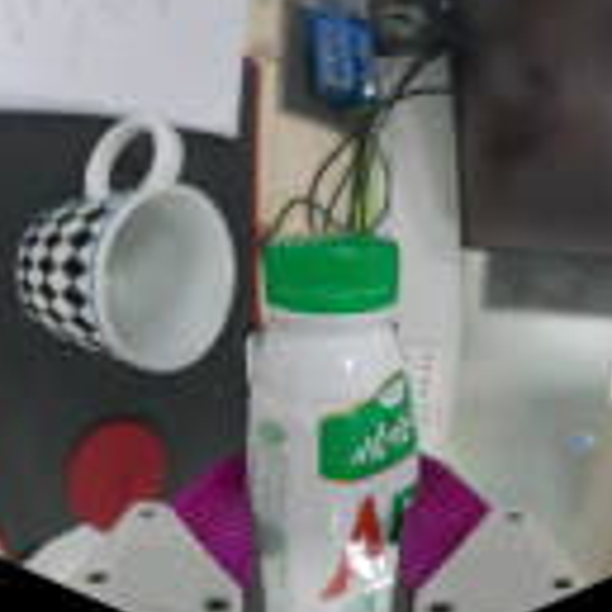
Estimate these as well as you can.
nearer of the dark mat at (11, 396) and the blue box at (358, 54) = The dark mat.
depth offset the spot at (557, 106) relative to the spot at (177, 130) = 5 cm.
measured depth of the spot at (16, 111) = 16 cm.
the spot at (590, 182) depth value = 34 cm.
